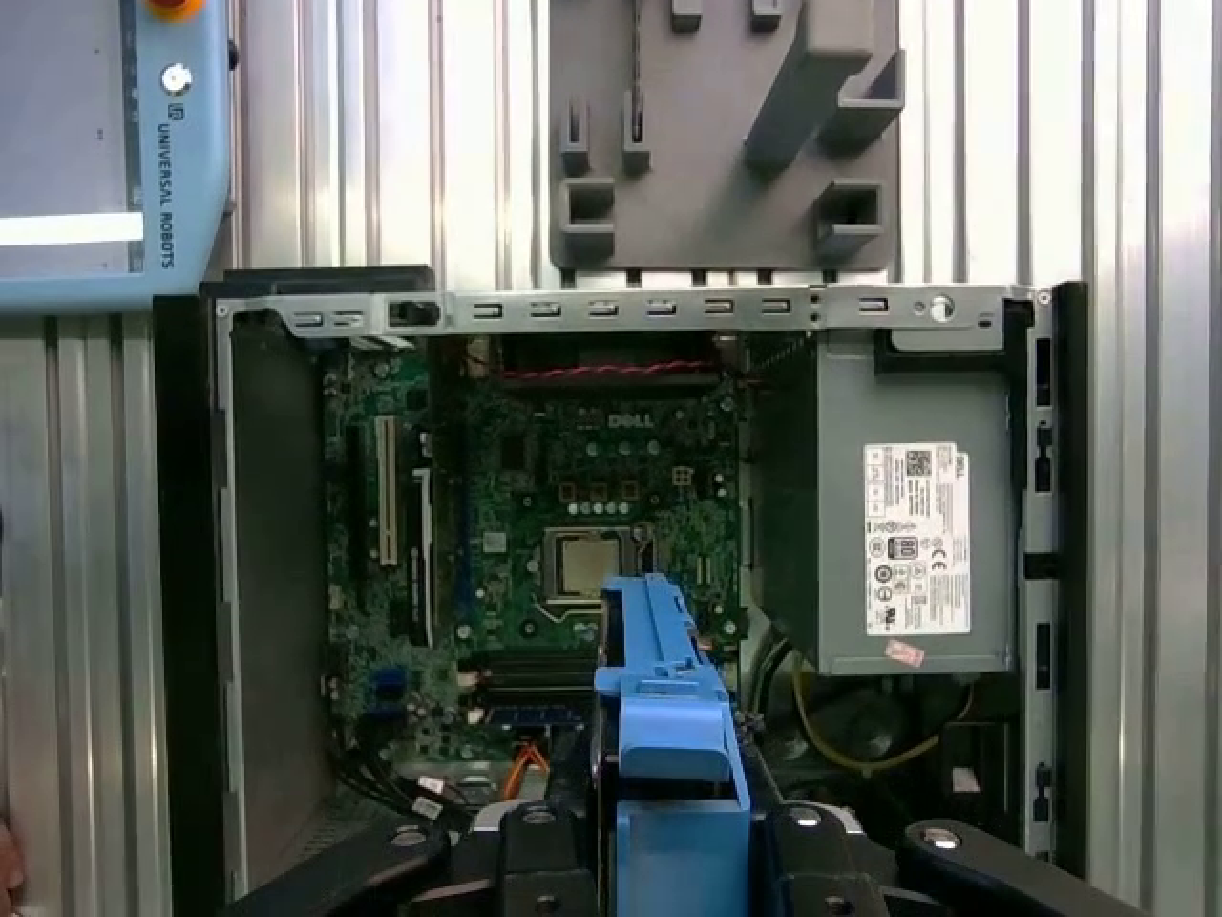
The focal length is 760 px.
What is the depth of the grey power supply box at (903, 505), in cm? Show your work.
Physical size ≈ 13.4 cm
Endpoints: (900, 337), (907, 672)
Size in the image = sqrt((907 - 900)^2 + (672 - 337)^2) = 335 px
Depth = focal length * physical size / size in the image = 760 * 13.4 / 335 = 30.4 cm
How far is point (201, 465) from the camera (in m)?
0.290
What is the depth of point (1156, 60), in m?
0.455
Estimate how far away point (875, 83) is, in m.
0.439
